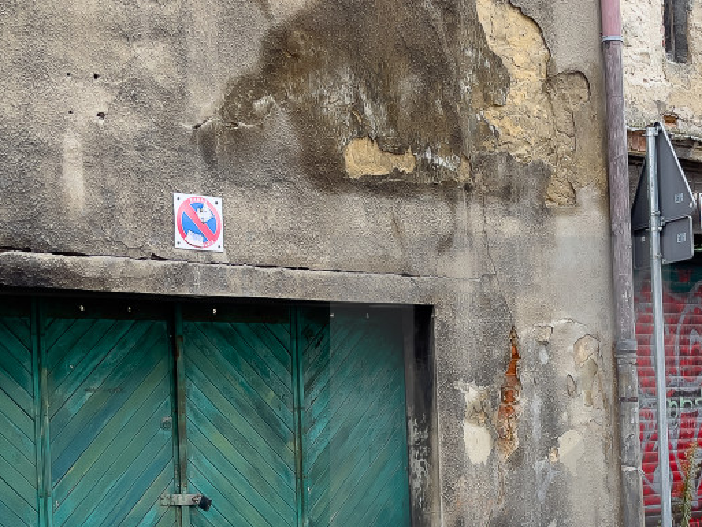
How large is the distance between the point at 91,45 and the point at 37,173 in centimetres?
63

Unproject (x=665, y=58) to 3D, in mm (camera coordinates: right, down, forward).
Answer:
(2181, -1423, 8150)

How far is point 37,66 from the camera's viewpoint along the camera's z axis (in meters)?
5.21

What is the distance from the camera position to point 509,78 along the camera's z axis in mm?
6793

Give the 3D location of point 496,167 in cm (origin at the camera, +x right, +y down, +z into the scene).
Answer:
(82, -53, 665)

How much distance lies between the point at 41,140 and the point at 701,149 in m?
4.77

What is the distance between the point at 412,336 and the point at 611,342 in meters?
1.37

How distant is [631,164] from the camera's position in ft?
25.6

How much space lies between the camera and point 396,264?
243 inches

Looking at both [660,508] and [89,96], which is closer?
[89,96]

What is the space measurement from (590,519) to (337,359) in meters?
1.83

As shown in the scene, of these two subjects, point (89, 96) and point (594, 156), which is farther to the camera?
point (594, 156)

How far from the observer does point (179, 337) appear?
5.77 m

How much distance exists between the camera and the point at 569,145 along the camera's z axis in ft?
23.0

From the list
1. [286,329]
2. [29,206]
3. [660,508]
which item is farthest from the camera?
[660,508]

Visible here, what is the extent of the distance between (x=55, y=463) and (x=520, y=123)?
317cm

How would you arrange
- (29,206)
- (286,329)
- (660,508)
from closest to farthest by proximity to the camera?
(29,206), (286,329), (660,508)

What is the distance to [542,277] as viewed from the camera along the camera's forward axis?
6759mm

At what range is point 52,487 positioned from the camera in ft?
17.4

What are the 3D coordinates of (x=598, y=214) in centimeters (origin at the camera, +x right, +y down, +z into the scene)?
(150, -30, 709)

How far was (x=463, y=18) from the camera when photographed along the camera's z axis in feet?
21.8

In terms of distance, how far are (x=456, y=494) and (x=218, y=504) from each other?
1.26m
